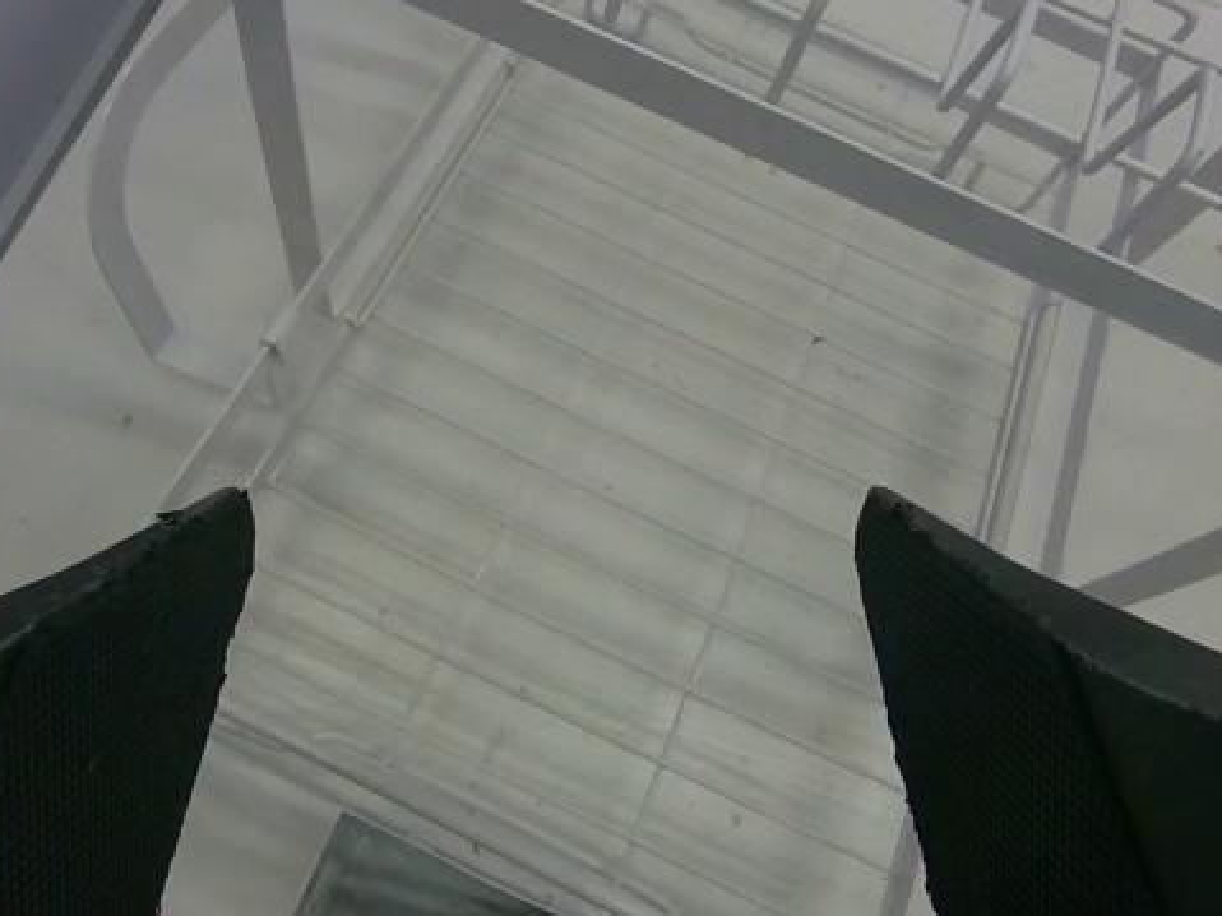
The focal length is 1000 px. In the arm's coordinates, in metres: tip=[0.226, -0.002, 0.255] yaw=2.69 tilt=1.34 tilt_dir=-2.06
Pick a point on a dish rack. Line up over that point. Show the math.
Dish rack: pixel (608, 516)
Where the gripper would land: (477, 778)
Error right in the image ≈ 0.049 m
Error up in the image ≈ 0.103 m
Image right, in the arm's axes = (cos(yaw), sin(yaw)) = (cos(2.69), sin(2.69)) = (-0.900, 0.436)
Image up, in the arm's axes = (-sin(yaw), cos(yaw)) = (-0.436, -0.900)
Move = error right × image right + error up × image up = 0.049 × (-0.900, 0.436) + 0.103 × (-0.436, -0.900) = (-0.089, -0.071) m
Target = tip + move = (0.226, -0.002) + (-0.089, -0.071) = (0.137, -0.073) m
Length of the move = √((-0.089)² + (-0.071)²) = 0.114 m
Lined up to begin with (within 0.02 m)? 0.114 ≥ 0.02, so no
